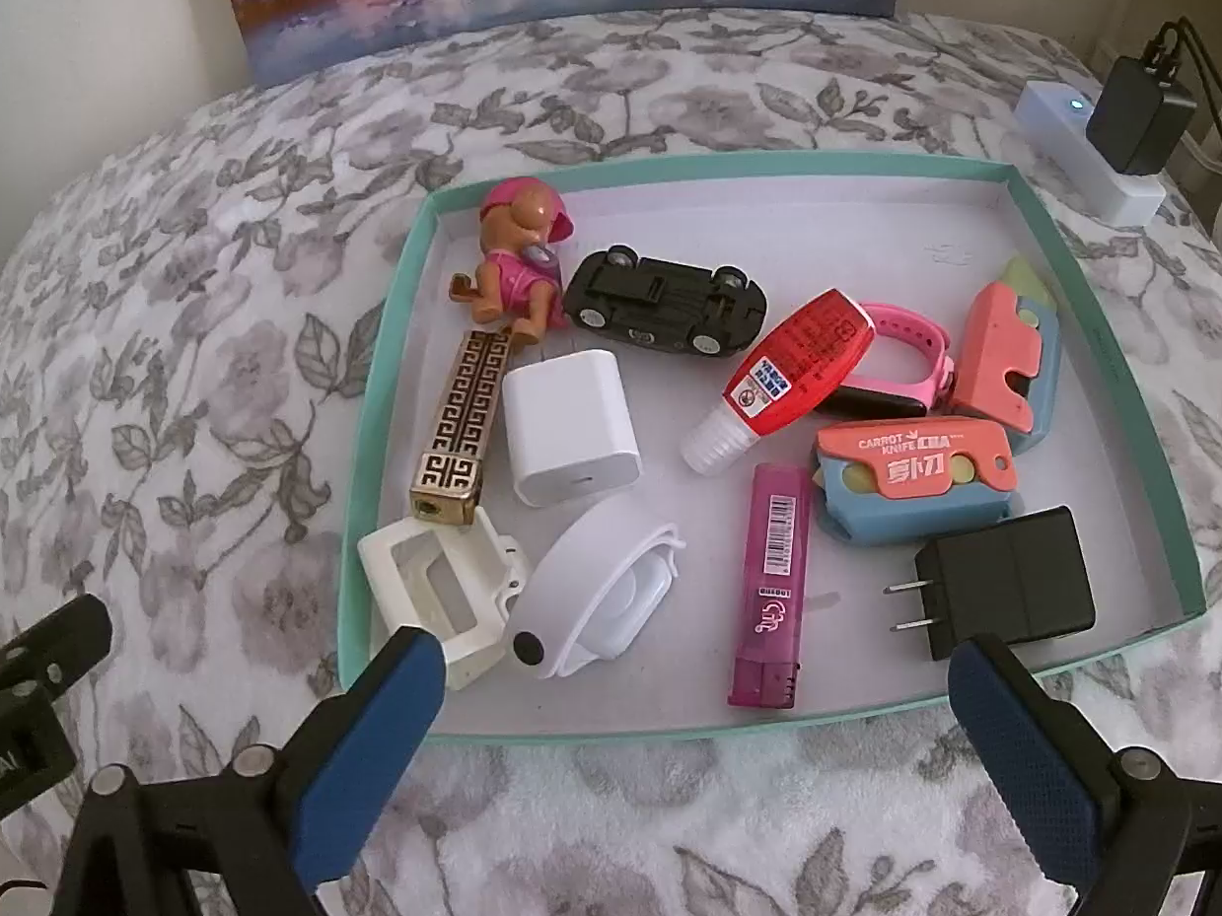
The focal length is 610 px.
If this photo were rotated a full 360 degrees, would the white charger cube located at x=568, y=426 end up to the left or right of the red correction bottle located at x=785, y=377?
Left.
A vertical partition drawn in the image halfway between the black plug adapter located at x=1012, y=584 and the black toy car located at x=667, y=303 splits the picture in two. Which part holds the black toy car located at x=667, y=303: right or left?
Left.
If this photo were flipped left-to-right, would the black plug adapter located at x=1012, y=584 appear to the left or right of the gold patterned lighter located at x=460, y=431?
Left.
If you ran np.flipud on the photo, which side would the pink watch located at x=908, y=362 appear on, right or left?
Right.
If a vertical crop line were drawn between the pink watch located at x=908, y=362 and the black toy car located at x=667, y=303, which side, right or left, should you keep to retain the black toy car located at x=667, y=303?
Left.
Of the left or right border of the picture, which does the shallow tray located at x=1140, y=411 sit away from?
Left.
